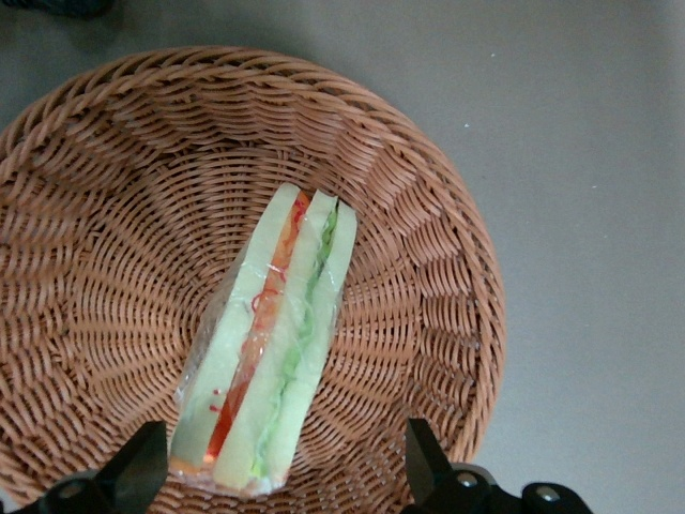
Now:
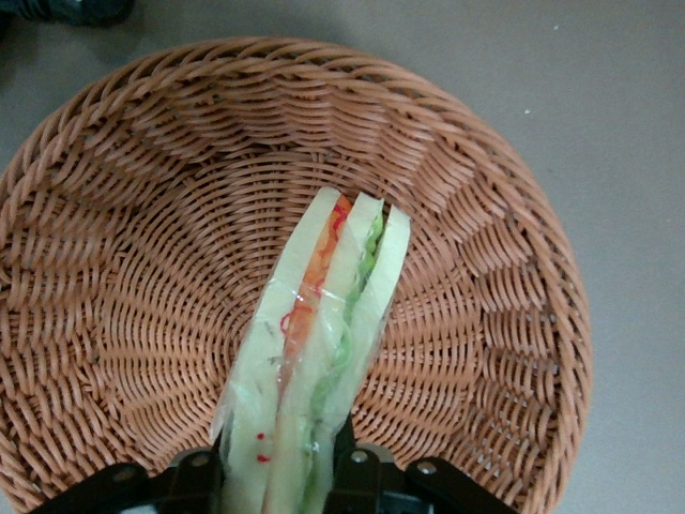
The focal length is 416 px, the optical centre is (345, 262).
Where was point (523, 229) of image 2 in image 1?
[454, 227]
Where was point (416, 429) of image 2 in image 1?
[362, 398]
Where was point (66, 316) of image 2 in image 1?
[39, 290]
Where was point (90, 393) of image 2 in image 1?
[59, 363]
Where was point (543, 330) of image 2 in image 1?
[468, 313]
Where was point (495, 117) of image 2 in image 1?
[439, 128]
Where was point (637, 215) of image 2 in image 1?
[553, 219]
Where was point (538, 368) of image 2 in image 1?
[464, 345]
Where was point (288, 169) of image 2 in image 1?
[255, 164]
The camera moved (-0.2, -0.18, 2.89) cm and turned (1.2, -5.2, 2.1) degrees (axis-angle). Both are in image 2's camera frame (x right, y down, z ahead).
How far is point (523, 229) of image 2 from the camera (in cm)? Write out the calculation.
Same point in image 1: (454, 227)
Lens distortion: small
Corrected for the turn = (454, 227) rotated by (-1.2, 5.2, -2.1) degrees = (494, 230)
Disparity in x = 494 - 523 = -29 px
Pixels from centre = 494 - 345 = 149 px
Depth = (focal length × move right - pixels from centre × move ahead) / disparity = (416 × (-0.2) - 149 × 2.89) / (-29) = (-83.2 - 430.61) / (-29) = -513.81 / (-29) = 17.7 cm
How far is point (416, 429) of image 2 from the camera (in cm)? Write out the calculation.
Same point in image 1: (362, 398)
Lens distortion: small
Corrected for the turn = (362, 398) rotated by (-1.2, 5.2, -2.1) degrees = (406, 407)
Disparity in y = 407 - 429 = -22 px
Pixels from centre = 407 - 262 = 145 px
Depth = (focal length × move down - pixels from centre × move ahead) / disparity = (416 × (-0.18) - 145 × 2.89) / (-22) = (-74.88 - 419.05) / (-22) = -493.93 / (-22) = 22.5 cm
